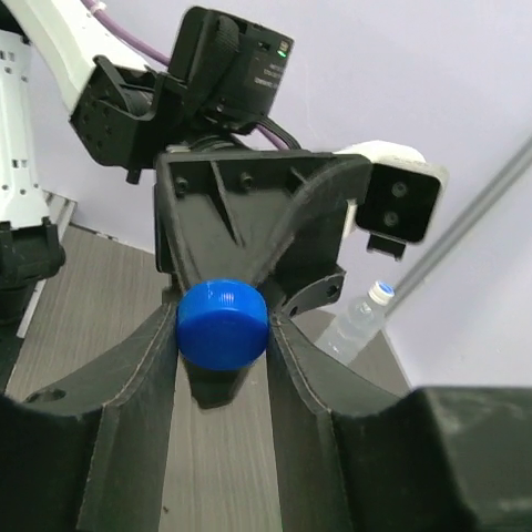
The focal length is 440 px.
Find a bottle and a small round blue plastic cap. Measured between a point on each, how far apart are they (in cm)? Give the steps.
Bottle: pixel (355, 327), depth ~ 65.9 cm
Small round blue plastic cap: pixel (222, 316), depth ~ 13.0 cm
Difference across the image ~ 20.8 cm
Depth difference = 65.9 - 13.0 = 52.9 cm
Total distance = sqrt(difference across the image**2 + depth difference**2) = sqrt(20.8**2 + 52.9**2) = 56.8 cm
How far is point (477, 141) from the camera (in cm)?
78.9
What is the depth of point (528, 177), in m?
0.81
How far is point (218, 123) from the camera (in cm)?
26.5
